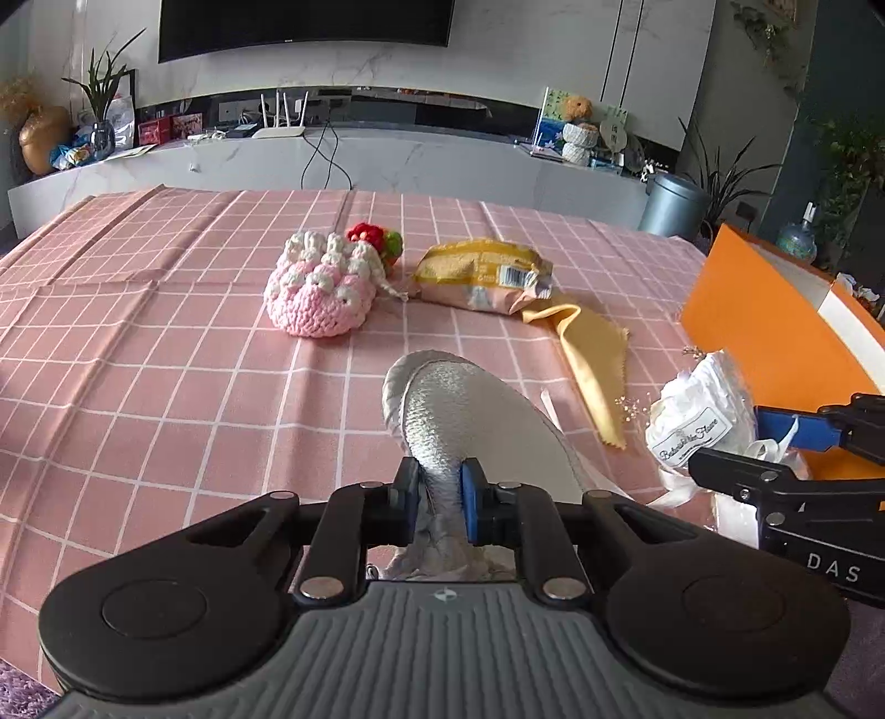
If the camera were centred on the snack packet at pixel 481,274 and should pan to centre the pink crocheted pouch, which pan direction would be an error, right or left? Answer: Right.
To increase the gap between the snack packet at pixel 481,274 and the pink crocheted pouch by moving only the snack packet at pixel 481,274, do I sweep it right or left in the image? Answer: Right.
